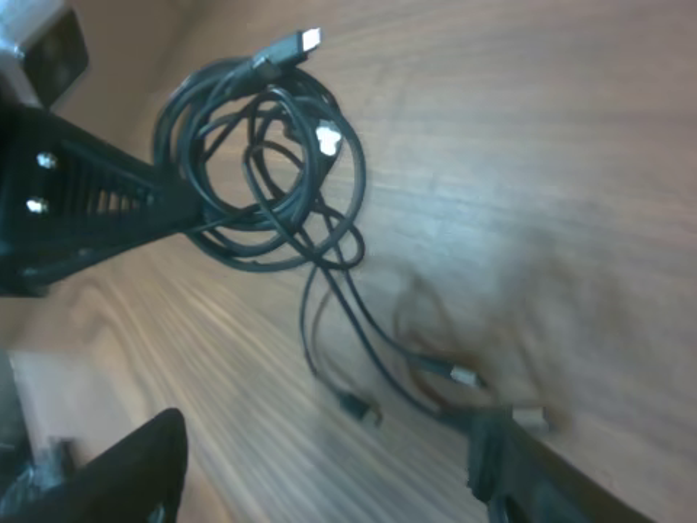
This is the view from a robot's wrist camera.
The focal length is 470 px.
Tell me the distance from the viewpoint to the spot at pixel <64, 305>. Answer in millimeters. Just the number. 685
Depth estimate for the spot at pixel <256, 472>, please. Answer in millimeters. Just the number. 299
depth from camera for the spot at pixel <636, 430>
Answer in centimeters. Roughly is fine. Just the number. 18
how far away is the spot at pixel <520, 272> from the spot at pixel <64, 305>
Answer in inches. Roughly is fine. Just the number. 27
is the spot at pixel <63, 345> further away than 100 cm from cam nope
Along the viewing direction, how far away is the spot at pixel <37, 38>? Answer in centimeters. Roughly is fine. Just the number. 21
